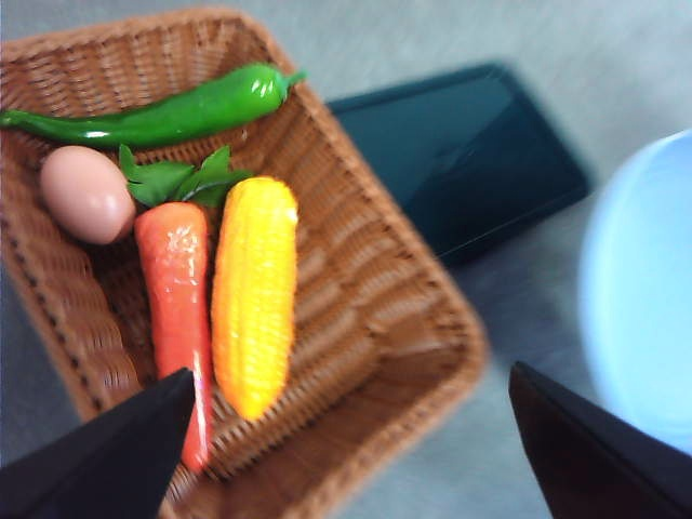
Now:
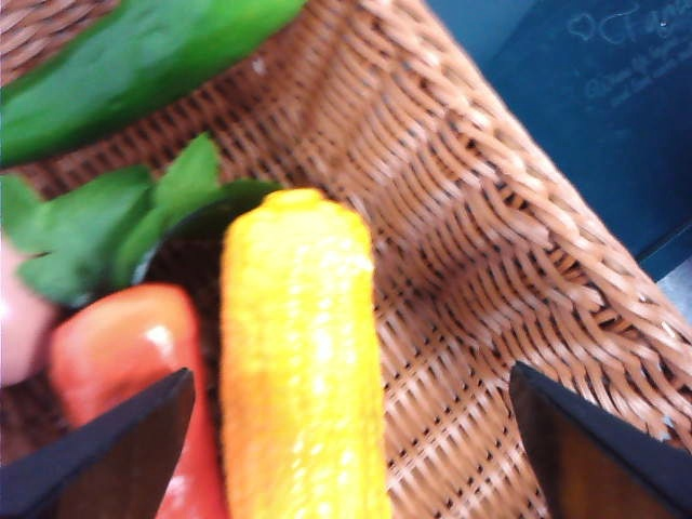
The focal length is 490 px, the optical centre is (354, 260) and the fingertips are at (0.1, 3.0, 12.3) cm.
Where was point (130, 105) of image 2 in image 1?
[186, 132]
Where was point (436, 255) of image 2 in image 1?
[325, 232]
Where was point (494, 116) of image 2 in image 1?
[356, 162]
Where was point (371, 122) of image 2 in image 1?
[300, 165]
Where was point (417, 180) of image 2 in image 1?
[319, 192]
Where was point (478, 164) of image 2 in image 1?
[348, 183]
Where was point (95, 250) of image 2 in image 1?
[164, 187]
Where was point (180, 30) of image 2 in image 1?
[223, 103]
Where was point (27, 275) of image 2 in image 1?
[130, 189]
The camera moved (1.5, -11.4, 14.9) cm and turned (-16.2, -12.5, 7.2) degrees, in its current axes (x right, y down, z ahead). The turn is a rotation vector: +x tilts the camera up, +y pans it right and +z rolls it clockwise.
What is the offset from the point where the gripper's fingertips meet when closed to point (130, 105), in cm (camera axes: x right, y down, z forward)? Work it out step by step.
Match in image 1: (186, 132)
Lens distortion: small
Corrected for the turn = (186, 132) rotated by (16.2, 12.5, -7.2) degrees = (263, -2)
Shift in x = 263 − 130 = 133 px
Pixels from centre = 263 − 354 = -91 px
Depth = (focal length × move right − pixels from centre × move ahead) / shift = (490 × 1.5 − (-91) × 14.9) / 133 = (735 − (-1355.9)) / 133 = 2090.9 / 133 = 15.7 cm
Right of the camera = (x − centre x) × depth / focal length = (130 − 354) × 15.7 / 490 = -7.2 cm
Down from the camera = (y − centre y) × depth / focal length = (105 − 260) × 15.7 / 490 = -5.0 cm
From the fingertips = (right, down, depth) − fingertips = (-7.2, -5.0, 15.7) − (0.1, 3.0, 12.3) = (-7.3, -8.0, 3.4) cm
Is that point where the fingertips would close? no
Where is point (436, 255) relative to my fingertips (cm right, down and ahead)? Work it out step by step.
Match in image 1: (325, 232)
Lens distortion: small
Corrected for the turn = (325, 232) rotated by (16.2, 12.5, -7.2) degrees = (422, 83)
Shift in y = 83 − 255 = -172 px
Pixels from centre = 83 − 260 = -177 px
Depth = (focal length × move down − pixels from centre × move ahead) / shift = (490 × (-11.4) − (-177) × 14.9) / (-172) = (-5586 − (-2637.3)) / (-172) = -2948.7 / (-172) = 17.1 cm
Right of the camera = (x − centre x) × depth / focal length = (436 − 354) × 17.1 / 490 = 2.9 cm
Down from the camera = (y − centre y) × depth / focal length = (255 − 260) × 17.1 / 490 = -0.2 cm
From the fingertips = (right, down, depth) − fingertips = (2.9, -0.2, 17.1) − (0.1, 3.0, 12.3) = (2.8, -3.2, 4.8) cm
Is that point where the fingertips would close? no
